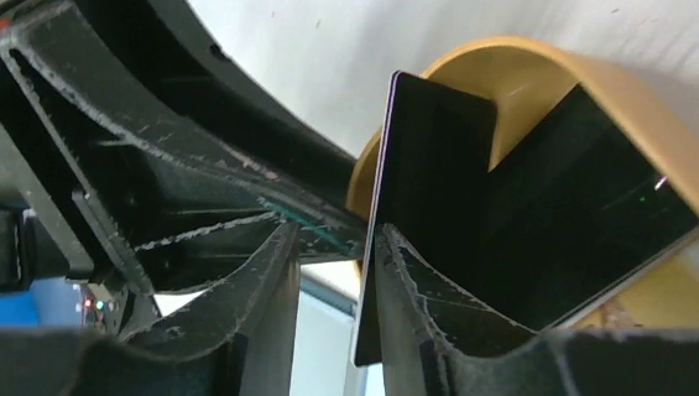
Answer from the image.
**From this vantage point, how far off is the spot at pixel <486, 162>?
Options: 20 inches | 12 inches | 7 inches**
7 inches

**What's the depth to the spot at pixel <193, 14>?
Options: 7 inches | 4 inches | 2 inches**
7 inches

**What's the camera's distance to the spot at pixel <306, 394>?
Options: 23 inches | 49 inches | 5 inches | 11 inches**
11 inches

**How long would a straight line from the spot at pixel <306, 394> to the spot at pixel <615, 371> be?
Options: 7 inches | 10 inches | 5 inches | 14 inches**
10 inches

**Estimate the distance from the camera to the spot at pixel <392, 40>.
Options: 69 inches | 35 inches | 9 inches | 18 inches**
9 inches

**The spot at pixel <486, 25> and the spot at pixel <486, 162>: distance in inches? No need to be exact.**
2 inches.

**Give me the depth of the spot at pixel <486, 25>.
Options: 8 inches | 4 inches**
8 inches

